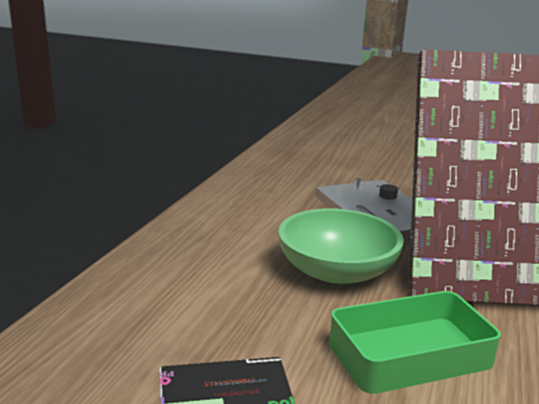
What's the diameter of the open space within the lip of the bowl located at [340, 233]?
Around 4.0 inches
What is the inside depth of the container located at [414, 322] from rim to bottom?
Around 1.0 inches
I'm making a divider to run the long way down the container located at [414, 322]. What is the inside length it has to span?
Around 4.1 inches
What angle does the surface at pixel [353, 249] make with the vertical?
Around 56°
